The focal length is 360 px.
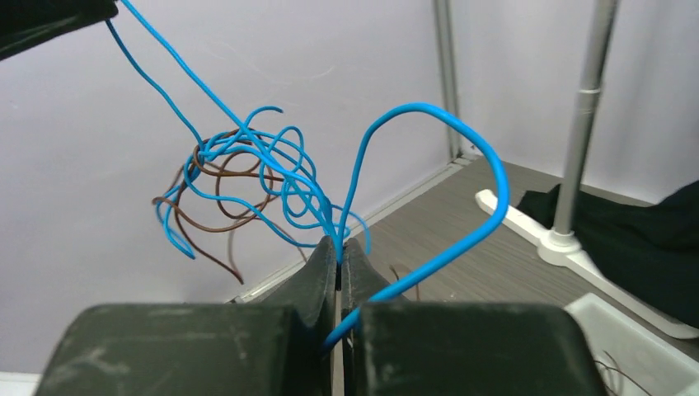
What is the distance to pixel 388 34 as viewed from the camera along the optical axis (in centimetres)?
71.4

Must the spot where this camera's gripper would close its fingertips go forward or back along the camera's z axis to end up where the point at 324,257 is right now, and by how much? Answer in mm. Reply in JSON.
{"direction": "back", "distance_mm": 34}

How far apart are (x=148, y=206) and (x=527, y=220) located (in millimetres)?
632

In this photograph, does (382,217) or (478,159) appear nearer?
(382,217)

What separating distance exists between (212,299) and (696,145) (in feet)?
2.786

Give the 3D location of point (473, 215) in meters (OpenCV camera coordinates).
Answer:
(0.246, 0.025, 0.681)

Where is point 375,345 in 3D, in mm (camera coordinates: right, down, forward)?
(3, 13, 34)

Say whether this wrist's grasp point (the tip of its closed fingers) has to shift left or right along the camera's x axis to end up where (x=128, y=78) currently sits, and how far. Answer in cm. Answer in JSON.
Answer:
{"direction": "left", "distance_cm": 30.8}

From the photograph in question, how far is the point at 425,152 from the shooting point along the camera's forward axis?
0.889 metres

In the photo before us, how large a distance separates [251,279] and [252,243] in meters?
0.081

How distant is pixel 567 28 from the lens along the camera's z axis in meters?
0.593

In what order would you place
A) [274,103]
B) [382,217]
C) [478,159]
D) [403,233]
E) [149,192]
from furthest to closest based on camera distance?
[478,159] → [382,217] → [403,233] → [274,103] → [149,192]

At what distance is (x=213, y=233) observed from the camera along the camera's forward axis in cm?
65.8

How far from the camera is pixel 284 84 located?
0.634m

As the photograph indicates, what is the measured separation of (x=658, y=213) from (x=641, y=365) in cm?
26.6

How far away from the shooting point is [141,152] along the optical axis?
1.797 feet

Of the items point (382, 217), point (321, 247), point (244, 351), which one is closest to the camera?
point (244, 351)

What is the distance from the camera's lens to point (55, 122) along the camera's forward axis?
18.79 inches

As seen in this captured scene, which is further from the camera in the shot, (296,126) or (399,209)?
(399,209)

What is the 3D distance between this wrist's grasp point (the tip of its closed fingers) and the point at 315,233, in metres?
0.642

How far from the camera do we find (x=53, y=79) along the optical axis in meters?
0.461

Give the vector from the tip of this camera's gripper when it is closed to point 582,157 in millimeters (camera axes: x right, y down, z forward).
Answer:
(310, -76, 308)

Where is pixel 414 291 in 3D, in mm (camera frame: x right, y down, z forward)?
(109, 141, 564)

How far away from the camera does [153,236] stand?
60.1 cm

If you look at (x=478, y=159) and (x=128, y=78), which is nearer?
(x=128, y=78)

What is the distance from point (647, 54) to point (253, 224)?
702 mm

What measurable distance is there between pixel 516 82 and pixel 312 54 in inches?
16.16
